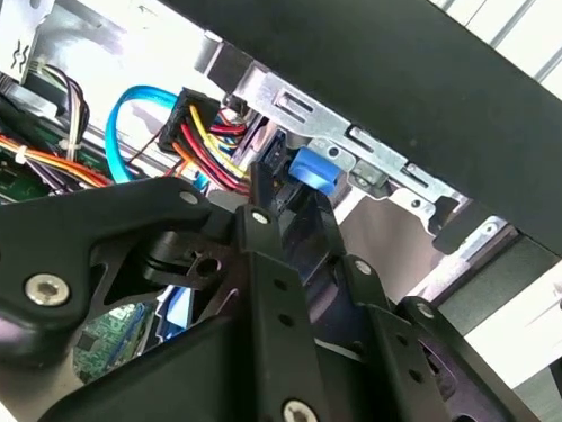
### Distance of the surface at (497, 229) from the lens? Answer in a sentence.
From the viewpoint of this photo, the surface at (497, 229) is 15.4 centimeters away.

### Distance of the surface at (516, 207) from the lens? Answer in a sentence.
From the viewpoint of this photo, the surface at (516, 207) is 14.3 centimeters away.

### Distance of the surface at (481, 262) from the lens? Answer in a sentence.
From the viewpoint of this photo, the surface at (481, 262) is 15.8 centimeters away.

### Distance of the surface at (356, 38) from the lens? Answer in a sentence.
From the viewpoint of this photo, the surface at (356, 38) is 12.0 centimeters away.

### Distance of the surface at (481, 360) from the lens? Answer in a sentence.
From the viewpoint of this photo, the surface at (481, 360) is 11.0 centimeters away.

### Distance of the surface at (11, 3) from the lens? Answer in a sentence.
From the viewpoint of this photo, the surface at (11, 3) is 22.0 centimeters away.

